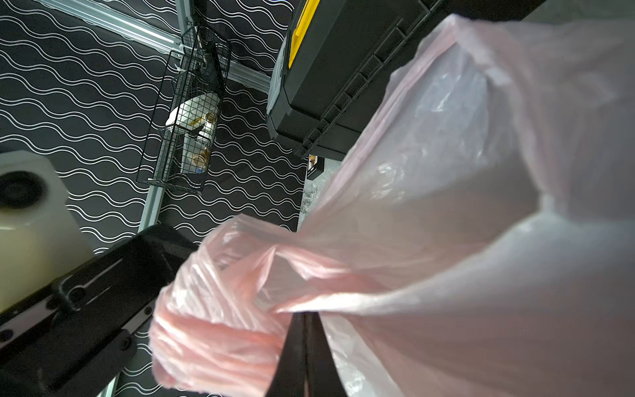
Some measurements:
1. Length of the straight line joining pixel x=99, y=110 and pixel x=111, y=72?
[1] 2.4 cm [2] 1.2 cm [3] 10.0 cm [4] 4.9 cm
[3] 10.0 cm
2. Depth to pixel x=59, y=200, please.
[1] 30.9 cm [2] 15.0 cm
[2] 15.0 cm
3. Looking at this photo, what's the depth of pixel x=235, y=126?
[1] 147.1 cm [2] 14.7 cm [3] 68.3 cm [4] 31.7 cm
[3] 68.3 cm
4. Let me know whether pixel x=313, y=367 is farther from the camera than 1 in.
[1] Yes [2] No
[1] Yes
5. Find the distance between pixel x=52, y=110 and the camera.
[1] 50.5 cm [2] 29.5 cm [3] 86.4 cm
[1] 50.5 cm
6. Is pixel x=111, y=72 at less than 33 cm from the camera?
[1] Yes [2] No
[2] No
